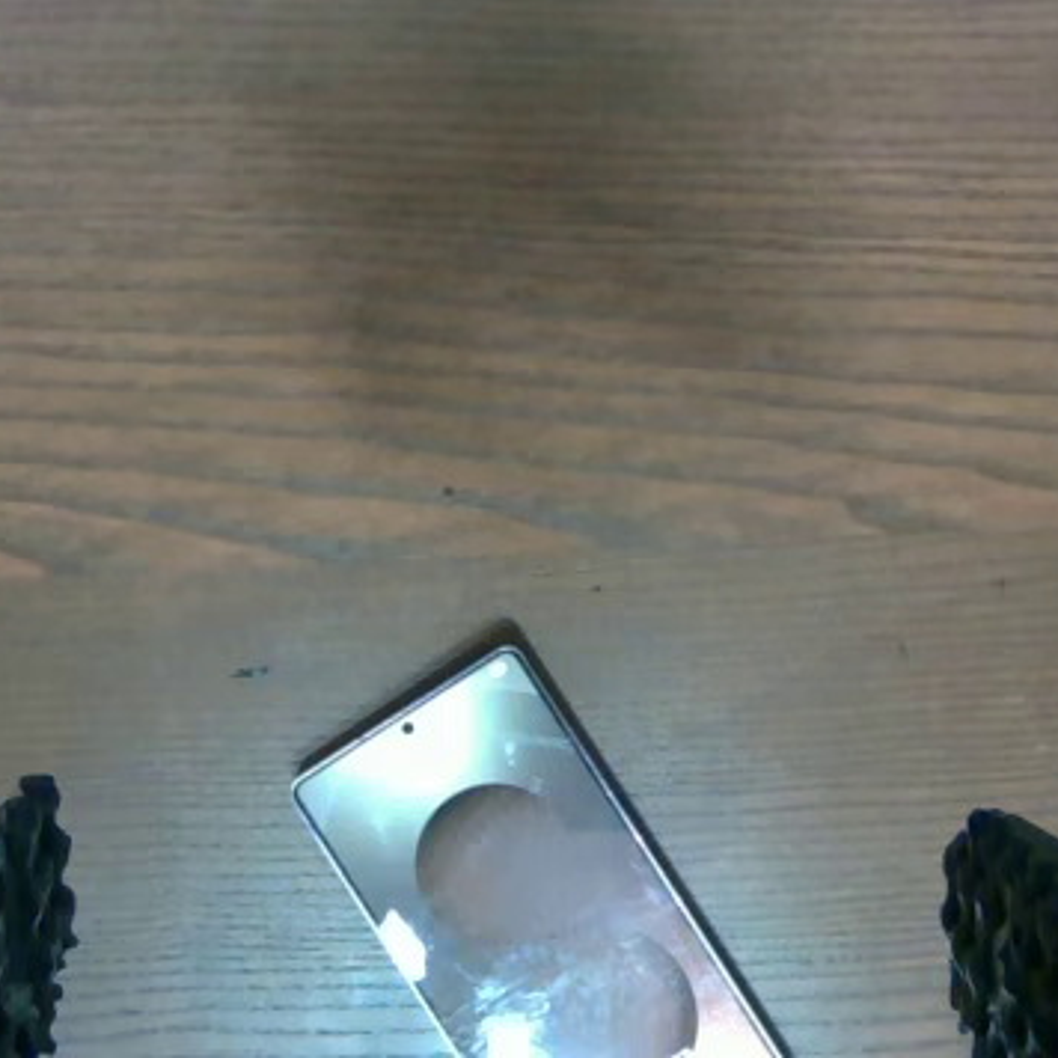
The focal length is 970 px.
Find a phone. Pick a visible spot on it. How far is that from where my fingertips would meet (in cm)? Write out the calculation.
Where the fingertips would meet: pixel (527, 866), depth ≈ 9.5 cm
Phone: pixel (545, 937), depth ≈ 27.6 cm
Forward = object depth - fingertip depth = 27.6 - 9.5 = 18.1 cm
Right of the fingertips ≈ 0.3 cm
Down from the fingertips ≈ 8.5 cm
Total distance = √(forward² + right² + down²) = √(18.1² + 0.3² + 8.5²) = 20.0 cm
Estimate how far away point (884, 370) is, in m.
0.300
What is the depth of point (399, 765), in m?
0.274
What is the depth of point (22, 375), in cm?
28.1
